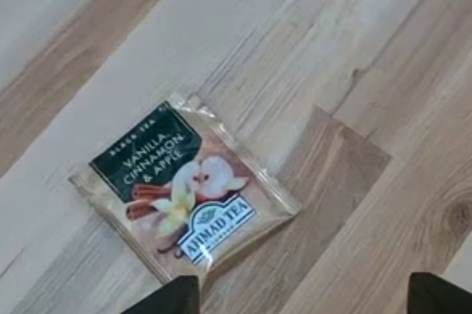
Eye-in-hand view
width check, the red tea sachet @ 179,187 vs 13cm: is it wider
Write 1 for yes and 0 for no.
0

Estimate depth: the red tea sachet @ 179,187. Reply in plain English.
In this image, the depth of the red tea sachet @ 179,187 is roughly 21.9cm.

